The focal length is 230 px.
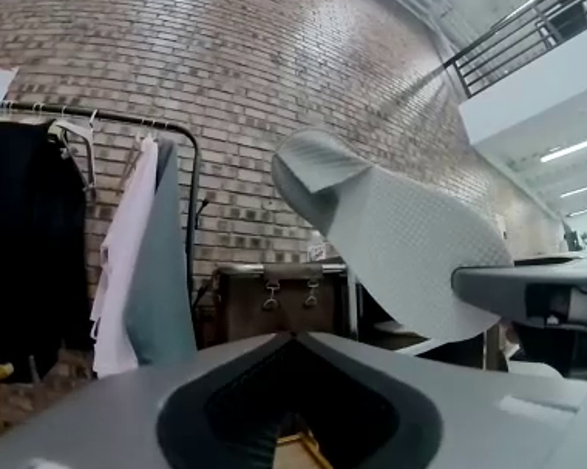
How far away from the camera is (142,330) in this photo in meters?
0.37

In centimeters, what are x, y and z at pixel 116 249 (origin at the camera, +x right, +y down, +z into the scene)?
(-34.8, 3.2, 39.6)

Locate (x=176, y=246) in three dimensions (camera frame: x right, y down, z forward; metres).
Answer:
(-0.239, 0.025, 0.449)

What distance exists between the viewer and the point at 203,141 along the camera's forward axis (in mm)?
954

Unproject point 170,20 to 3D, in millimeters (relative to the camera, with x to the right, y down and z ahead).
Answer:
(-718, -1234, 950)

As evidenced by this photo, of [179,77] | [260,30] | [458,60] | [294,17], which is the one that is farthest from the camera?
[458,60]

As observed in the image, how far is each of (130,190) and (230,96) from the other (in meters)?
0.86

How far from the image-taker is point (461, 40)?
2913 mm

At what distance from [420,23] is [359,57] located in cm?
313.2

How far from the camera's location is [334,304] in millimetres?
612

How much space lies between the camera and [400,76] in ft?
6.33

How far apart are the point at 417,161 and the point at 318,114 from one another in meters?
0.94

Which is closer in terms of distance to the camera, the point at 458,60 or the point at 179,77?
the point at 179,77

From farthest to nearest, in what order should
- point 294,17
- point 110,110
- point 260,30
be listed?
point 294,17, point 260,30, point 110,110

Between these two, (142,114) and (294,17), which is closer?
(142,114)

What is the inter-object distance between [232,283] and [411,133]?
191.7 centimetres

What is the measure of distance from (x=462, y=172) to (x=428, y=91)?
1004mm

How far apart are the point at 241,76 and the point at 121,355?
1325 mm

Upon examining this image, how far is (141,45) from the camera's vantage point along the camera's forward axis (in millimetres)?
860

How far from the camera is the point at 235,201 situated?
979 millimetres

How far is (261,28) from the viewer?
1.24m

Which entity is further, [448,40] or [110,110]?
[448,40]

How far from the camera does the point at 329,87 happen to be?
4.565 ft
